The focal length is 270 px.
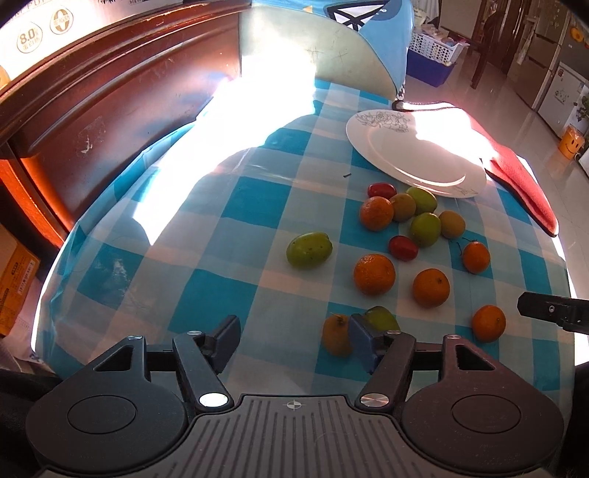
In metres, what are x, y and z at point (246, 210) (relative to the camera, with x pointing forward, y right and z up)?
(0.259, -0.047, 0.042)

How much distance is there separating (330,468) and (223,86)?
1.755 ft

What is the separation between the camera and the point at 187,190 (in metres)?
0.273

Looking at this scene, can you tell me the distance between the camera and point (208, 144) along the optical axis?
0.324 m

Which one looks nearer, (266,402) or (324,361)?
(266,402)

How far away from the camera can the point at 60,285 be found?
7.66 inches

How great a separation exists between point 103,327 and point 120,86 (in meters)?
0.240

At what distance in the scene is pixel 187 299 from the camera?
207 millimetres

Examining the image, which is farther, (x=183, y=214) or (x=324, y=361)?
(x=183, y=214)

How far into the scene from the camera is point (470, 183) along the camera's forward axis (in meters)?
0.295

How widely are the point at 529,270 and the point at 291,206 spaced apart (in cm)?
29.5

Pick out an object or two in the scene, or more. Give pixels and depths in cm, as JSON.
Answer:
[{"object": "blue-and-white checked cloth", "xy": [228, 220], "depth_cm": 25.2}, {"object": "white plate", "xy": [412, 150], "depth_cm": 33.7}, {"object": "dark wooden headboard", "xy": [110, 92], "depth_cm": 19.4}, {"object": "yellowish fruit", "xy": [337, 335], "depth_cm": 17.7}]

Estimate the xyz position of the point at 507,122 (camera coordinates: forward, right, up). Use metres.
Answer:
(1.363, 1.520, 0.949)

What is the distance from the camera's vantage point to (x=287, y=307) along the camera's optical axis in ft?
0.688

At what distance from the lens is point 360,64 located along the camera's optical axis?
41.1 cm

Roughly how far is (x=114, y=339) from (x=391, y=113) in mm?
470

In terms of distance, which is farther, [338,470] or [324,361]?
[324,361]

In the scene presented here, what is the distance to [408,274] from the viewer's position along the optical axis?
229 mm
